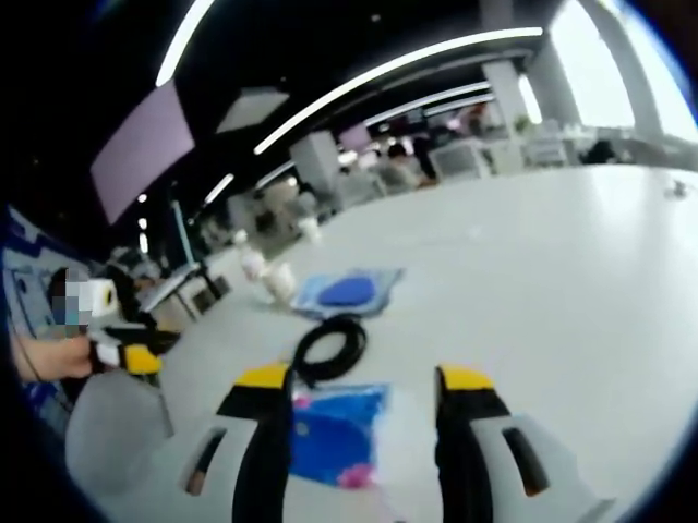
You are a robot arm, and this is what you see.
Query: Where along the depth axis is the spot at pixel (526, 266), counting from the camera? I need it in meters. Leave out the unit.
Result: 0.275
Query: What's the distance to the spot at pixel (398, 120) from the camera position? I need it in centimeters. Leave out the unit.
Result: 283.9
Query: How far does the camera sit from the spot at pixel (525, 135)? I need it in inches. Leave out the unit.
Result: 83.3
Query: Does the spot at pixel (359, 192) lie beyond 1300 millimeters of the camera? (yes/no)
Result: Yes.
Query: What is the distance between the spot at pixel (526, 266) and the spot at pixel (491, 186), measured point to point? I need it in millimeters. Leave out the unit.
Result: 532
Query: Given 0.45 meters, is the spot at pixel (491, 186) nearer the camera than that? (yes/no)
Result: No.
